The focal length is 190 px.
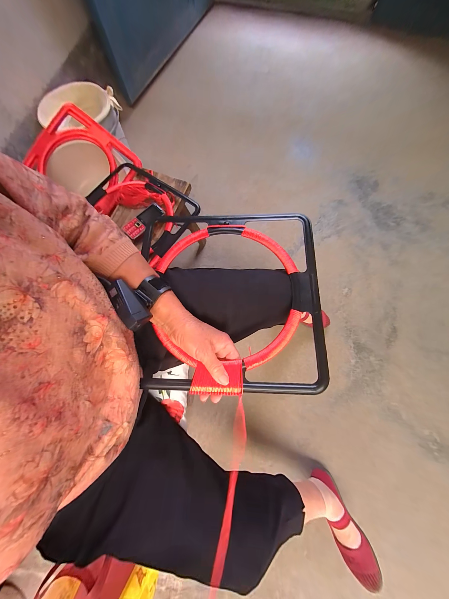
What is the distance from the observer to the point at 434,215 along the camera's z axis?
94.4 centimetres

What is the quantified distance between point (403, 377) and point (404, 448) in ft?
0.82

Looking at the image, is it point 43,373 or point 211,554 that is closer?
point 43,373

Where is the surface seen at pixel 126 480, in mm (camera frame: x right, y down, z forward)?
(-161, 296, 314)

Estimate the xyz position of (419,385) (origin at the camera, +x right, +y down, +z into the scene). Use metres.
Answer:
(0.774, 0.340, 0.763)

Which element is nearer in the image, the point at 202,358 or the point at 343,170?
the point at 202,358

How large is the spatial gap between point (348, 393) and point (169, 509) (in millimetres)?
738

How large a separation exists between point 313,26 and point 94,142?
198.1 centimetres

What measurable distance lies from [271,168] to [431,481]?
1554mm

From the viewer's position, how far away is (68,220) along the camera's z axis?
0.26 metres

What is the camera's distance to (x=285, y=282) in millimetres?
346

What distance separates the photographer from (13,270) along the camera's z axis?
165mm

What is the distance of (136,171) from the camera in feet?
2.18

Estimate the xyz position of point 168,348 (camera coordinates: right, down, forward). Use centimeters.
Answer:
(-9.2, 8.1, 31.9)

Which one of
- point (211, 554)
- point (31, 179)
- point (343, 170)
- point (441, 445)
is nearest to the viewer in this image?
point (31, 179)

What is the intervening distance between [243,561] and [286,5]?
308.7 cm

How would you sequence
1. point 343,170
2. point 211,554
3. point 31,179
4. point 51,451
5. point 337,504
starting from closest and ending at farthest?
point 51,451
point 31,179
point 211,554
point 337,504
point 343,170

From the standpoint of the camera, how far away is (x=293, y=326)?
0.32 meters

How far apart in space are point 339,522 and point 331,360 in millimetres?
476

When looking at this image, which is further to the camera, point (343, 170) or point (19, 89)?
point (343, 170)

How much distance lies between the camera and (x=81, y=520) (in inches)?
11.08

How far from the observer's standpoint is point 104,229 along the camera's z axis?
0.966ft

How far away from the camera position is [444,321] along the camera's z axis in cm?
84.7
